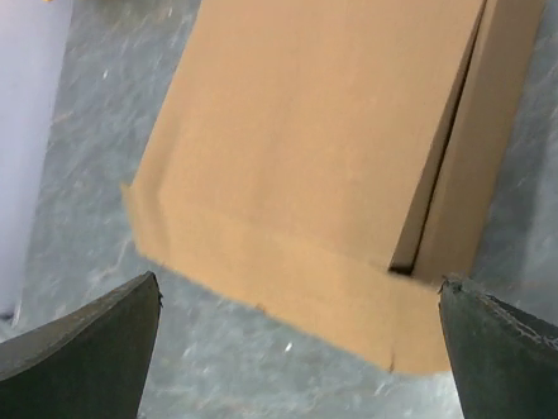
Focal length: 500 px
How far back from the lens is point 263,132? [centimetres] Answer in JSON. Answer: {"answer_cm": 32.2}
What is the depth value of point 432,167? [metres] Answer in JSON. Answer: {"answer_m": 0.243}
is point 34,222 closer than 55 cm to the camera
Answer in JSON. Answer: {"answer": false}
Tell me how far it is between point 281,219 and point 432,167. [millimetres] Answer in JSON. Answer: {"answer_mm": 91}
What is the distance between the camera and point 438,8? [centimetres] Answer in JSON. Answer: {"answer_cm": 26.0}
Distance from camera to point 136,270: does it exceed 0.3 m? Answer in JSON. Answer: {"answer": true}
